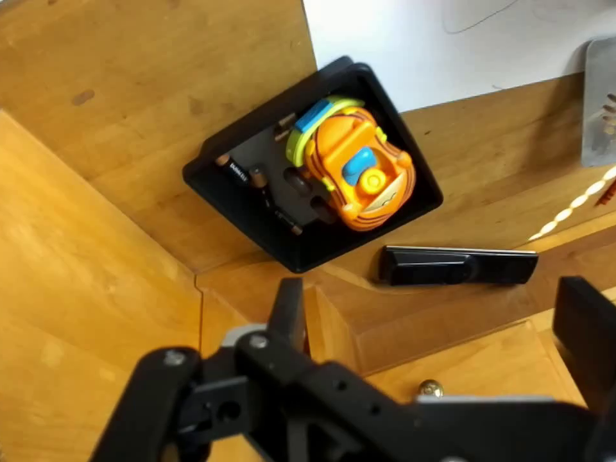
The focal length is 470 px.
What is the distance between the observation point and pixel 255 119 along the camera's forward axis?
0.366 metres

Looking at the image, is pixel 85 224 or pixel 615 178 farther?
pixel 615 178

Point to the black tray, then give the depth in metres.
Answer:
(316, 246), 0.485 metres

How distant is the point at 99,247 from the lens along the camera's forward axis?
41.3 centimetres

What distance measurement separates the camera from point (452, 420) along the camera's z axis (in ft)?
0.288

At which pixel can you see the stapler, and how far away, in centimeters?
(438, 268), 54.4 centimeters

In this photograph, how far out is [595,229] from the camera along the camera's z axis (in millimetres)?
568

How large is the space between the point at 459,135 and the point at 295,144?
0.579 feet

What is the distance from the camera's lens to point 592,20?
1.211ft

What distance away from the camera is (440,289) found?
59.9cm

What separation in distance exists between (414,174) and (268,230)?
5.99 inches

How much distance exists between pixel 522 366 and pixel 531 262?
7.96 inches

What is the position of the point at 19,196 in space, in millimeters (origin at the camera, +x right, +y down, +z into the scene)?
(-207, -25, 357)

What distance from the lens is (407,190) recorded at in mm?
394

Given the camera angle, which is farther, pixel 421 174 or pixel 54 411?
pixel 421 174

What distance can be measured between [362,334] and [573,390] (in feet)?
1.001

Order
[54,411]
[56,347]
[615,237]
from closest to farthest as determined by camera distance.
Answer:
[54,411]
[56,347]
[615,237]

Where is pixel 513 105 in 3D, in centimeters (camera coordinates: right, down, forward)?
(19.1, -11.7, 42.4)

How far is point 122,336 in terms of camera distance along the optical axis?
1.300ft
